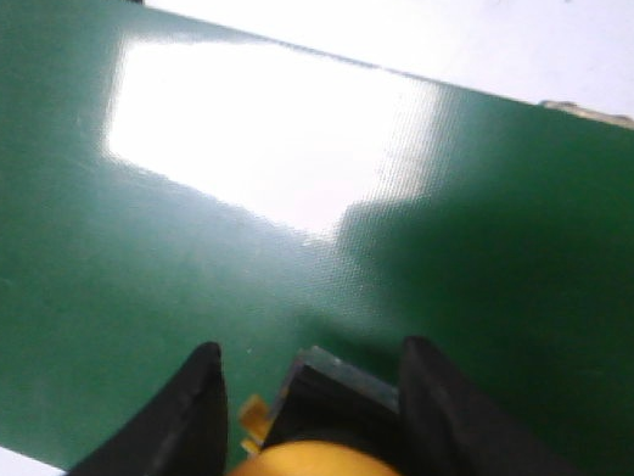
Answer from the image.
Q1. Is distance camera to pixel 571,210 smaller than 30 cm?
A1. Yes

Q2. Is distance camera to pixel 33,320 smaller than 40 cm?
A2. Yes

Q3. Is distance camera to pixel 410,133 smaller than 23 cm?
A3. Yes

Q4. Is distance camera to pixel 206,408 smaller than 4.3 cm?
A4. No

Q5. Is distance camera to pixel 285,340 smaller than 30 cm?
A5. Yes

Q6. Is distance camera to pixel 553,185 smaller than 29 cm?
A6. Yes

